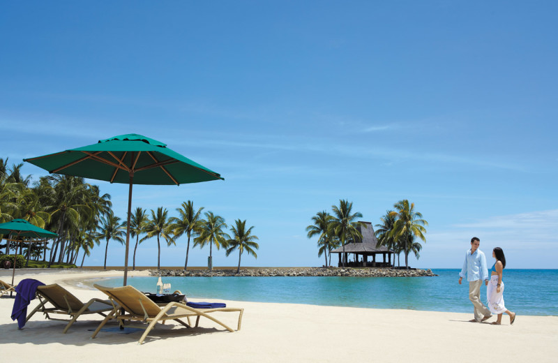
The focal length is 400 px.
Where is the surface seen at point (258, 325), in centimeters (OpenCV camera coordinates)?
(-31, 218, 604)

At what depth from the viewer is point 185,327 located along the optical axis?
554 cm

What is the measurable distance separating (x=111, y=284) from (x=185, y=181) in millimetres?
20480

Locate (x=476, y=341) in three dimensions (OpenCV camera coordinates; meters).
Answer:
(2.47, 2.00, 5.00)

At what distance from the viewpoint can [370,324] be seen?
21.3 feet

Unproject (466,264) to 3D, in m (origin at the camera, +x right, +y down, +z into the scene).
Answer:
(3.40, 1.50, 7.23)

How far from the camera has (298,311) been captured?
8734mm

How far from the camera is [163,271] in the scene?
143ft

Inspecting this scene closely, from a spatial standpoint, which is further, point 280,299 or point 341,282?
point 341,282

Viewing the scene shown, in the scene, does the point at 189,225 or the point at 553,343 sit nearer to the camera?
the point at 553,343

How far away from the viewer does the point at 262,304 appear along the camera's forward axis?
431 inches

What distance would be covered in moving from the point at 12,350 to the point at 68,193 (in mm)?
32296

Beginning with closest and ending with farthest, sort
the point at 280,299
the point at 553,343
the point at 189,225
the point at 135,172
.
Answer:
the point at 553,343 → the point at 135,172 → the point at 280,299 → the point at 189,225

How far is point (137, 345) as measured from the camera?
4203 millimetres

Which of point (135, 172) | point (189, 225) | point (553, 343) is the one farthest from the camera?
point (189, 225)

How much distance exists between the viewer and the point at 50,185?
1361 inches

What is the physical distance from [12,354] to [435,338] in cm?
476

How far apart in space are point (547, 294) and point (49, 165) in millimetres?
23676

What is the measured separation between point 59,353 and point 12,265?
26.3 metres

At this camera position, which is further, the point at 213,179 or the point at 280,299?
the point at 280,299

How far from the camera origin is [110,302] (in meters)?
5.22

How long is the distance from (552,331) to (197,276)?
3524 cm

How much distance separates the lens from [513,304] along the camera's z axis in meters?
15.4
